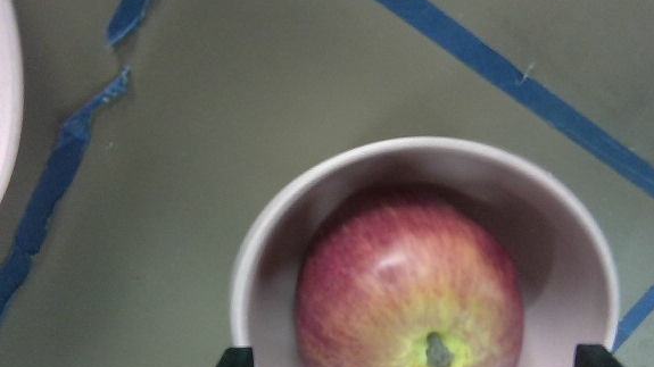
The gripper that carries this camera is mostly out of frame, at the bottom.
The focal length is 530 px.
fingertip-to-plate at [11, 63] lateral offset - Left by 4.5 inches
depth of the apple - 6.5 inches
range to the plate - 5.9 inches
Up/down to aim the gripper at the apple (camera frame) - Up
